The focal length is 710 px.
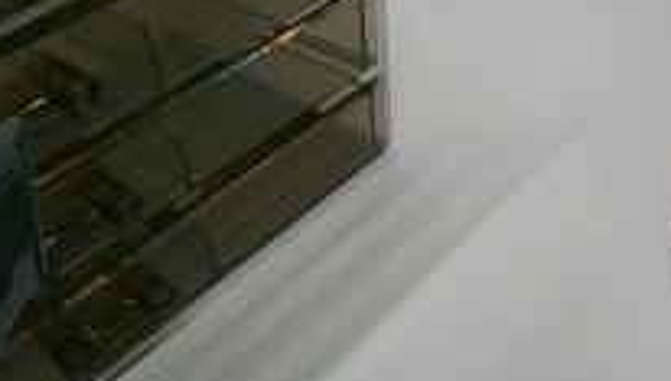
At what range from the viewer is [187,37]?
171mm

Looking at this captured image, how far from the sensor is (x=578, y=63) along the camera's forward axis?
292 millimetres

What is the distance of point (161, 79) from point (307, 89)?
54 millimetres

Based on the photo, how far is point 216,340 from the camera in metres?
0.204

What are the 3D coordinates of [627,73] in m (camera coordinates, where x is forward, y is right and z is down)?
(0.285, 0.116, -0.047)

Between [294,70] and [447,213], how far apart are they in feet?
0.234

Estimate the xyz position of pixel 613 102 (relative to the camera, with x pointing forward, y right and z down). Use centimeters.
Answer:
(27.1, 10.6, -3.4)

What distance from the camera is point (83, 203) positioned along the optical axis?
0.166m

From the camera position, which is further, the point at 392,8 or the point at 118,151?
the point at 392,8

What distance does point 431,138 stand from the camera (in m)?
0.264

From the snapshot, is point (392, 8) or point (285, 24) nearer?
point (285, 24)

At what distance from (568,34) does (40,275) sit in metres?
0.269

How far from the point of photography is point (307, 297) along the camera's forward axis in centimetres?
21.3

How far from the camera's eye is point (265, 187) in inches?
8.49

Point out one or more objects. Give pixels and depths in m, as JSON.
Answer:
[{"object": "small drawer knobs", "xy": [115, 200], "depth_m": 0.172}]

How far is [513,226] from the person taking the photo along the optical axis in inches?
9.00

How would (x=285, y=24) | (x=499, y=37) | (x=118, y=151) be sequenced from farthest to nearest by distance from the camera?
1. (x=499, y=37)
2. (x=285, y=24)
3. (x=118, y=151)

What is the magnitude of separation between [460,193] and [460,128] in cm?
3.5
